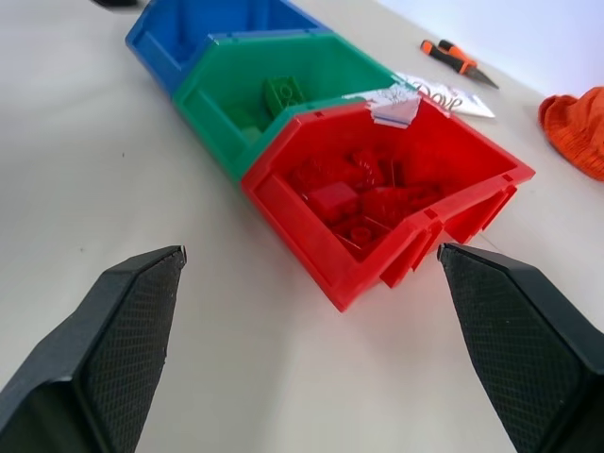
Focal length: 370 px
Query: Could you estimate how far the surface at (519, 120) is from the camera?
A: 34.4 centimetres B: 21.7 centimetres C: 86.0 centimetres D: 54.4 centimetres
Result: D
Query: Work out how far the surface at (160, 125) is from the camera's viewpoint.
A: 32.8 centimetres B: 16.1 centimetres C: 7.9 centimetres D: 3.9 centimetres
Result: A
Query: Estimate the distance between the camera and the surface at (374, 187).
A: 29.8 centimetres B: 57.4 centimetres C: 15.4 centimetres
Result: A
Query: depth from camera for the surface at (419, 102)
A: 119.3 centimetres B: 32.8 centimetres C: 62.5 centimetres D: 227.6 centimetres
Result: B
Query: Is the surface at (440, 222) or is the surface at (471, 134) the farther one from the camera?
A: the surface at (471, 134) B: the surface at (440, 222)
Result: A
Query: Estimate depth: the surface at (501, 74).
A: 38.8 centimetres B: 66.3 centimetres C: 113.4 centimetres D: 193.9 centimetres
Result: B
Query: The surface at (471, 134) from the surface at (501, 74), distance?
A: 46.2 centimetres B: 94.6 centimetres
Result: A
